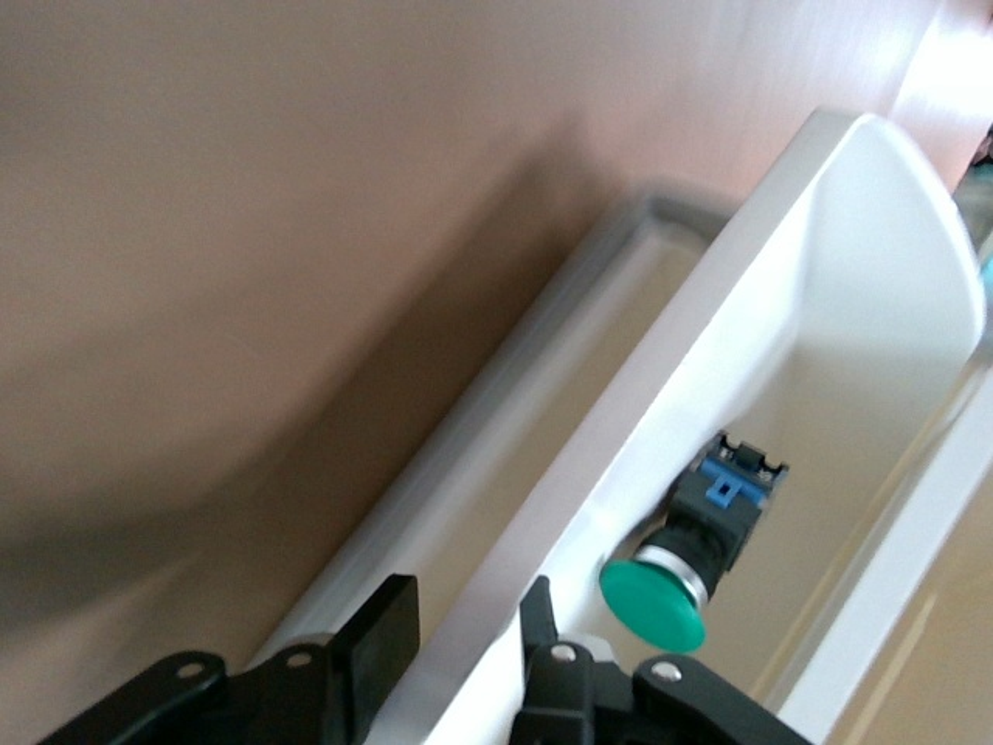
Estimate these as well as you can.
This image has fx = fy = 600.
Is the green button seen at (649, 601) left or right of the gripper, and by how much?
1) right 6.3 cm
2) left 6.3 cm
1
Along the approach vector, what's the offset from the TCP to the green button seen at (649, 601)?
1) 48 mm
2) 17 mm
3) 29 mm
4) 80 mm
1
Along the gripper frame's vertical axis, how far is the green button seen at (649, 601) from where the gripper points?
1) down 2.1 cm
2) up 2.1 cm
1
